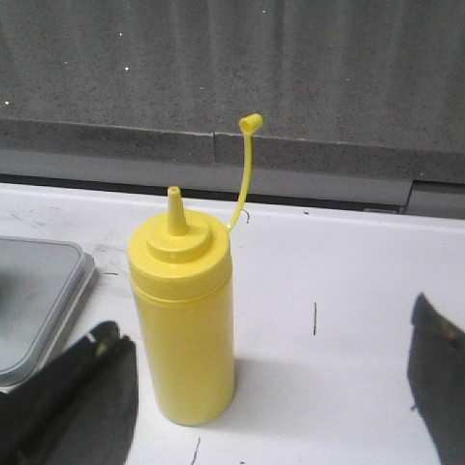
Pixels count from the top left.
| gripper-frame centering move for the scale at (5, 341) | 200 mm to the left, 146 mm down |
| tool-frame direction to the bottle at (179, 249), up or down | down |
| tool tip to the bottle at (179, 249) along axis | 143 mm |
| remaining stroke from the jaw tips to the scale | 215 mm |
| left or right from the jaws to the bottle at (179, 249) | left |
